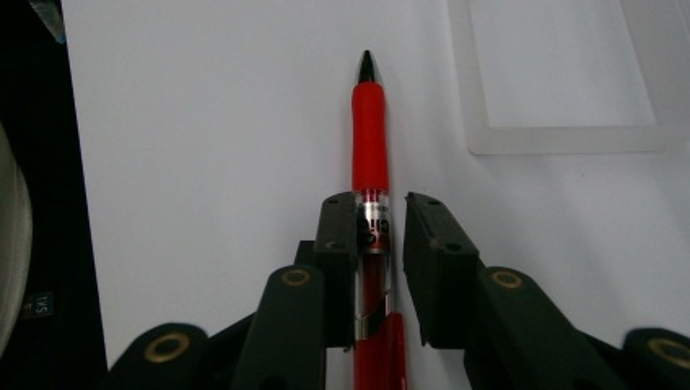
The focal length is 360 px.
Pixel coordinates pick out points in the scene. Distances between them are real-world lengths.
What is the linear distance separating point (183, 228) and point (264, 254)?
30 millimetres

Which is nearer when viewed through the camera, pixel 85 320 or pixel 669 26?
pixel 669 26

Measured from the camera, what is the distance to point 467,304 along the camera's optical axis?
7.1 centimetres

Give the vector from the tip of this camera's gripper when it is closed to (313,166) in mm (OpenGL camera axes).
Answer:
(-20, 16, -12)

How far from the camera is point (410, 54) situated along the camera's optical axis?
0.136 meters

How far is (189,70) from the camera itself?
0.137 m

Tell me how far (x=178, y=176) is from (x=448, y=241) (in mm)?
97

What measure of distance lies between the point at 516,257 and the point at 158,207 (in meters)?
0.120

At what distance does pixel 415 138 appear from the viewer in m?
0.126

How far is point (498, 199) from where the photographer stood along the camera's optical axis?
11.9cm

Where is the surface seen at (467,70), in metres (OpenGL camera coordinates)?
(0.047, 0.047, -0.133)

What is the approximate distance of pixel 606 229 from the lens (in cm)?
11.4

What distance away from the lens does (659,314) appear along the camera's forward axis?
0.106 m

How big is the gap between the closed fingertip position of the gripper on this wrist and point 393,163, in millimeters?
22

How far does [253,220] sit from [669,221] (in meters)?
0.137

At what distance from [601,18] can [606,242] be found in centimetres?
9.0

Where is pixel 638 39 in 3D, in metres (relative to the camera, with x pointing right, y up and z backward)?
(0.113, 0.060, -0.135)

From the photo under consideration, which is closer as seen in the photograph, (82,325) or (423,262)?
(423,262)

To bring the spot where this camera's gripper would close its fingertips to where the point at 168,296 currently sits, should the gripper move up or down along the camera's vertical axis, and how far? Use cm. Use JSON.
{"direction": "down", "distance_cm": 2.6}

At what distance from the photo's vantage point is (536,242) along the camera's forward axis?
114 millimetres

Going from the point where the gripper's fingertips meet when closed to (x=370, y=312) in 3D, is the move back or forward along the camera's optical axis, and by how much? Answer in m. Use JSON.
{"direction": "back", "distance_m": 0.026}

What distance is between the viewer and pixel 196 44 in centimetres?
14.1

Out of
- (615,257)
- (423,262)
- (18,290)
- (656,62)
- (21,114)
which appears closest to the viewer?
(423,262)

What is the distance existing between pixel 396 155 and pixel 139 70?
106 mm

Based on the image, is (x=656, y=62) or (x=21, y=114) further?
(x=21, y=114)

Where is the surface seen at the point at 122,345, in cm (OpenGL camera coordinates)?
(-6.9, -4.7, -10.9)

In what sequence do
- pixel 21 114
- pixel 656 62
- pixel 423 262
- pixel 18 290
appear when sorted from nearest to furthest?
pixel 423 262, pixel 656 62, pixel 18 290, pixel 21 114
